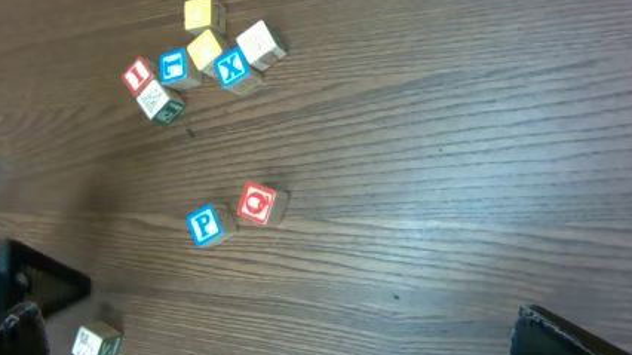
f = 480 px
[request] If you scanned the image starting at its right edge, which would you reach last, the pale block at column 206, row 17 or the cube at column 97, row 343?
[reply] The cube.
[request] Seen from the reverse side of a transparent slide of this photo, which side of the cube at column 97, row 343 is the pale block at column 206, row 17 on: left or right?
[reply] Left.
